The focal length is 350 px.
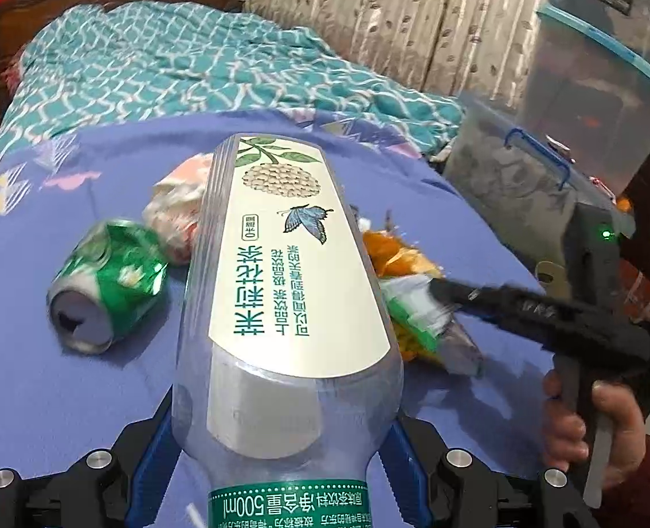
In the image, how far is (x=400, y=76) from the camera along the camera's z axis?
146.9 cm

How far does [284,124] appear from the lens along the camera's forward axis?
0.628m

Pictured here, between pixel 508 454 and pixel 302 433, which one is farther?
pixel 508 454

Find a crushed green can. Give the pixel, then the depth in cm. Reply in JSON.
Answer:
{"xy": [106, 288], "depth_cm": 19.9}

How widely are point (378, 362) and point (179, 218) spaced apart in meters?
0.245

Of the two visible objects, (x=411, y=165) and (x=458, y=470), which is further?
(x=411, y=165)

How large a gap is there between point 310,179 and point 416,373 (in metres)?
0.221

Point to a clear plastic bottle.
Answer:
[290, 276]

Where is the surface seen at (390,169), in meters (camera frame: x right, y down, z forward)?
(0.121, -0.171, 0.616)

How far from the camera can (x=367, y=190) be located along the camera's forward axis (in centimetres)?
52.9

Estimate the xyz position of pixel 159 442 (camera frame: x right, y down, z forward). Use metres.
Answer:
(-0.042, 0.045, 0.074)

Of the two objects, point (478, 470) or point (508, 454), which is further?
point (508, 454)

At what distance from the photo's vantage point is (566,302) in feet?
0.615

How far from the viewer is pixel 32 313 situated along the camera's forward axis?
0.701ft

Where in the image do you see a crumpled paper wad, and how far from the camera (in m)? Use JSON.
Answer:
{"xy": [175, 213], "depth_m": 0.278}

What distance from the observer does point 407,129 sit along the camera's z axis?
2.688 feet

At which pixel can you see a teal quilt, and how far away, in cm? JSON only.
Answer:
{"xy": [175, 64], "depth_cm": 104.3}

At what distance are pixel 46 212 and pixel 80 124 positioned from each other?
368 millimetres

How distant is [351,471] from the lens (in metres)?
0.071

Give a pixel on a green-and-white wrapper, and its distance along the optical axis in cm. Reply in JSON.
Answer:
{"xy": [410, 316], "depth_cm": 24.4}

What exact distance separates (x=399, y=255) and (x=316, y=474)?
269mm

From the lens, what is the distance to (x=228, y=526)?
0.060 m
